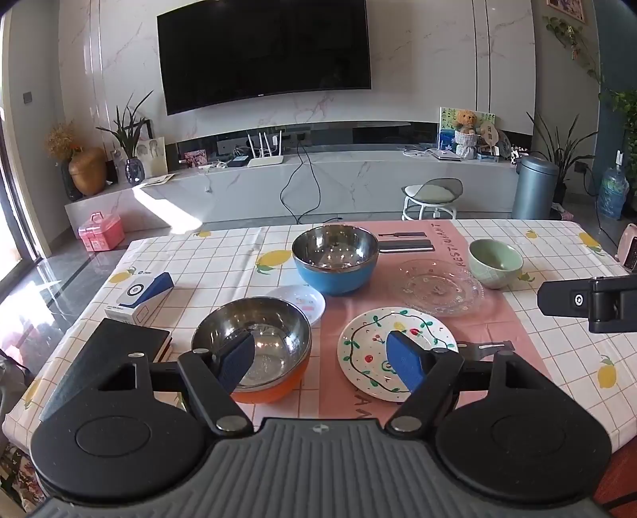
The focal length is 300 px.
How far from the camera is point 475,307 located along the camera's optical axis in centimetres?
37.3

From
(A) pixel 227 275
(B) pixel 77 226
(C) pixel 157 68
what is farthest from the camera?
(B) pixel 77 226

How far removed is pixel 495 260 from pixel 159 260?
63.3cm

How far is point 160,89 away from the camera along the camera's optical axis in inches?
56.86

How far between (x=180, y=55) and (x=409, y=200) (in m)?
1.533

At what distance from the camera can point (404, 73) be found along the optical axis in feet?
4.467

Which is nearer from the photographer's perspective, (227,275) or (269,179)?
(227,275)

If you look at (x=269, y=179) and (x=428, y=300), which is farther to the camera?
(x=269, y=179)

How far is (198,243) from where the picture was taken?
23.37 inches

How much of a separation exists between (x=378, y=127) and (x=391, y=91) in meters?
0.239

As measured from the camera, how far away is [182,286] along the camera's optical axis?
0.467 m

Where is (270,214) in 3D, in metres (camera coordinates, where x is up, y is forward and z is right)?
(0.281, 1.632, -0.273)

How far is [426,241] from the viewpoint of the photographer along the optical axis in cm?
54.4

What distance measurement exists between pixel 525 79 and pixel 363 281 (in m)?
1.908

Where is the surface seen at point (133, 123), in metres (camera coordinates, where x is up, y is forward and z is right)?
(0.916, 1.492, -1.202)

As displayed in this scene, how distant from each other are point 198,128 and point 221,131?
160 millimetres

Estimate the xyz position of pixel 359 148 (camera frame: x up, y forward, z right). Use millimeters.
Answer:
(678, 1642, 233)

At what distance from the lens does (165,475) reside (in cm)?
3.9

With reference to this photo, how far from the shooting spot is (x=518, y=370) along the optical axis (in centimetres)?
7.4

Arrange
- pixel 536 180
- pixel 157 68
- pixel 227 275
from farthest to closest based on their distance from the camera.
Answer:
pixel 157 68 → pixel 536 180 → pixel 227 275

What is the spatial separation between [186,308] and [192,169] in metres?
1.508

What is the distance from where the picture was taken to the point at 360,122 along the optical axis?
156.6 centimetres

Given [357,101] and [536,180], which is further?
[357,101]
